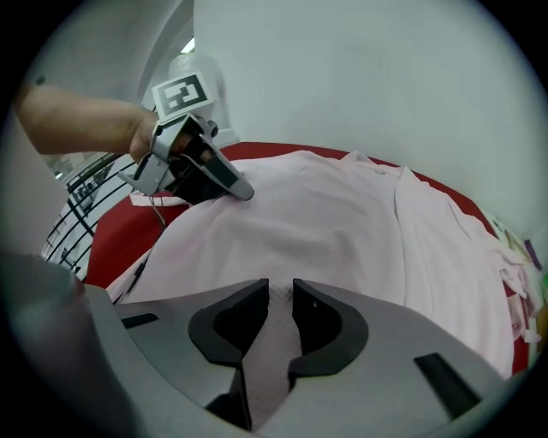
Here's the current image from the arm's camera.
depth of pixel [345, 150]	448 millimeters
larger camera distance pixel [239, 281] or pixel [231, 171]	Pixel [231, 171]
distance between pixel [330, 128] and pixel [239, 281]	571 millimeters
